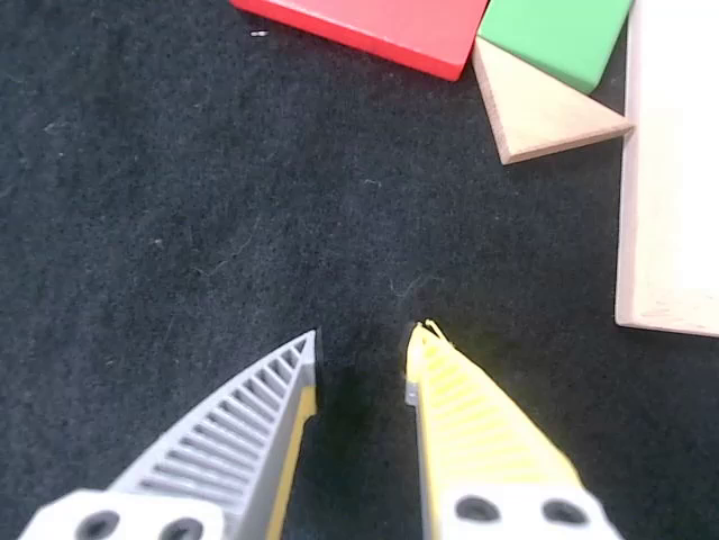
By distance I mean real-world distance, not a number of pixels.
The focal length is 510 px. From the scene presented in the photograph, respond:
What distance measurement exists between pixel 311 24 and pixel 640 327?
0.398 feet

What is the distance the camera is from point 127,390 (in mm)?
137

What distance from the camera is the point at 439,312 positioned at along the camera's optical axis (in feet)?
0.453

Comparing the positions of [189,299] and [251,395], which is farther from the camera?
[189,299]

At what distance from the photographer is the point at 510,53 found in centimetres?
13.8

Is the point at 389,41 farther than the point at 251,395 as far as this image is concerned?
Yes

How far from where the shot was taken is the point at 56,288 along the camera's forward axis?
0.455ft

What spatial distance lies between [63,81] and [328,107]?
0.245 feet

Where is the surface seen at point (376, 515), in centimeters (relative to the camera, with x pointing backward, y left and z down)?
(-13.4, -0.8, 6.6)

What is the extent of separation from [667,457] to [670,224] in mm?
61

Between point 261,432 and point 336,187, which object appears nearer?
point 261,432

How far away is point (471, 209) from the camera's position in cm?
14.1

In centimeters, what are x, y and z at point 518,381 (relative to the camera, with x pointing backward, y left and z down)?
(-13.6, -4.5, 3.1)

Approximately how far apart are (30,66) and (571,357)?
16.9 centimetres

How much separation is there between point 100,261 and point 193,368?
3.9 centimetres

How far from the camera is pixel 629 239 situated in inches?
5.41

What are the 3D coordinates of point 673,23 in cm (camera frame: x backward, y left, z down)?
(-14.4, -9.2, -6.8)

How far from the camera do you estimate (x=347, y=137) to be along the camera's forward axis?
0.142 m

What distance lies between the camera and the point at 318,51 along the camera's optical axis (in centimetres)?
14.5

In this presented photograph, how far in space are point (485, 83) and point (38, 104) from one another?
4.88 inches

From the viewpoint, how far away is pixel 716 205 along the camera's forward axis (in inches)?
5.46
